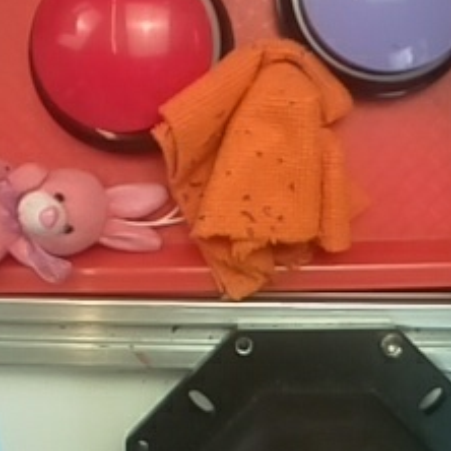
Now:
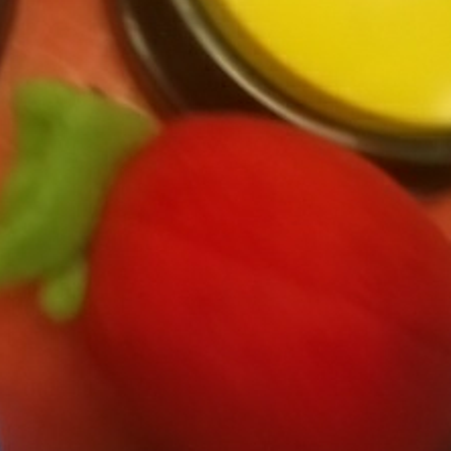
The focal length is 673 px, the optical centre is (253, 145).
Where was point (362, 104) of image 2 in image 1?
out of view
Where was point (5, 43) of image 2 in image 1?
out of view
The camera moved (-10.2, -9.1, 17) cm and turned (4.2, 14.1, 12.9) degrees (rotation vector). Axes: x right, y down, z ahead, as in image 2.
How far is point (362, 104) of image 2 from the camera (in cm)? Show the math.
In image 1: out of view, so can't triangulate
Depth: about 8.7 cm
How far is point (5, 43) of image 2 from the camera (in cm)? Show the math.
In image 1: out of view, so can't triangulate
Depth: about 10.8 cm
